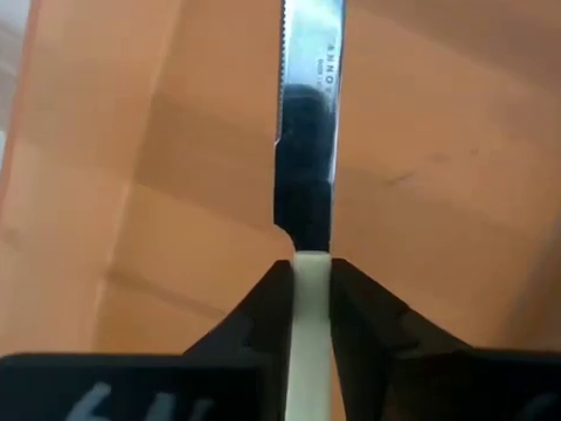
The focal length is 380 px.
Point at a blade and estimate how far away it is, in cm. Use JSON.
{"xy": [310, 177], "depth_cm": 9.9}
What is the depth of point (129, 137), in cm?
14.4
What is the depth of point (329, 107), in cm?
10.0
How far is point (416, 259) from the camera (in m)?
0.159
